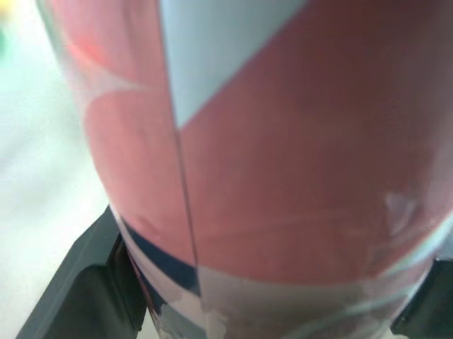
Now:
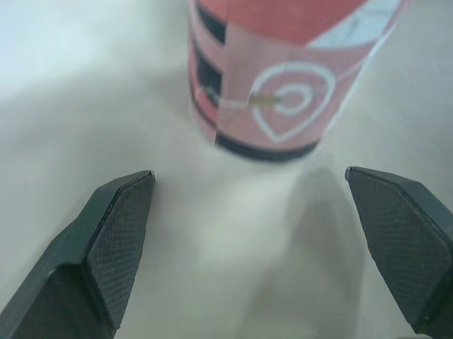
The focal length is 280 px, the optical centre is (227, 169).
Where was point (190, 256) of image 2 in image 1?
out of view
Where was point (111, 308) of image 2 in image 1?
on the gripper
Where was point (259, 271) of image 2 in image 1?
out of view
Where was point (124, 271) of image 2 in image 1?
on the gripper
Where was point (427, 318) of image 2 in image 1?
on the gripper
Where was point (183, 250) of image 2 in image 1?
out of view
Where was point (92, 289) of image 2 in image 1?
on the gripper
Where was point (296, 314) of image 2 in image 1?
out of view
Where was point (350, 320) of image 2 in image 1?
out of view
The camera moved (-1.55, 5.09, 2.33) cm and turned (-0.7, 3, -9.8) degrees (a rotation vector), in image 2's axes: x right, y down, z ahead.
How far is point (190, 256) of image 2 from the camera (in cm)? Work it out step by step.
Same point in image 1: out of view, so can't triangulate
Estimated depth ≈ 9.0 cm
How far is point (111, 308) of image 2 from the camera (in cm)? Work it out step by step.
Same point in image 1: it moves with the camera, so can't triangulate
Estimated depth ≈ 6.4 cm
